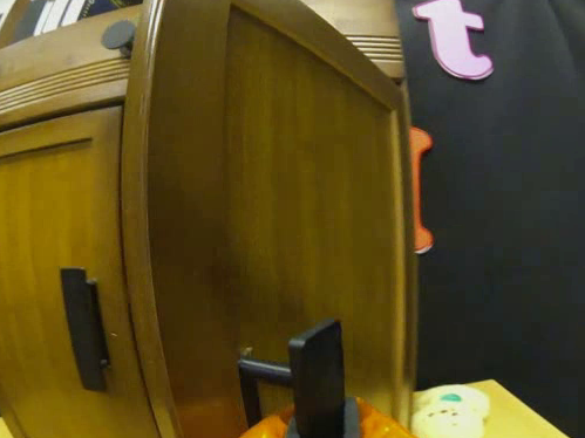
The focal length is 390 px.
distance camera the small pale plush toy located at x=453, y=416
Report lengths in cm.

50.8 cm

closer to camera: point x=102, y=251 or point x=361, y=429?

point x=361, y=429

Tell me which of point x=28, y=380 and point x=421, y=139 sits nearer to the lens.

point x=28, y=380

Find the depth of point x=421, y=265. Report lengths in cm.

78.1 cm

Compute the depth of point x=15, y=225 in camera coordinates. Report lengths in cm.

34.2 cm

Estimate how far point x=361, y=429 lies from the small pale plush toy located at x=453, y=416 in the physical scene. Report lengths in cm.

55.9 cm

distance from camera to point x=117, y=145? Report lengths in cm.

34.4 cm

